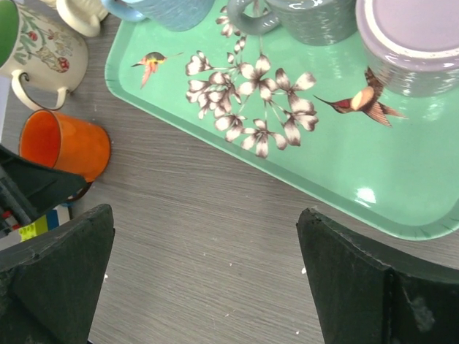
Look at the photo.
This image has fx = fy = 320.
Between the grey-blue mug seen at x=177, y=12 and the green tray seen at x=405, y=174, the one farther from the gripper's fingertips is the grey-blue mug.
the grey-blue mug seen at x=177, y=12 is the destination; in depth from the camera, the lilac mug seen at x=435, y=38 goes farther
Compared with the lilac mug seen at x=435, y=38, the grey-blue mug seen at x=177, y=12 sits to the left in the photo.
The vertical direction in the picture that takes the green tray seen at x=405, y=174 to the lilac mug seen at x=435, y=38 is up.
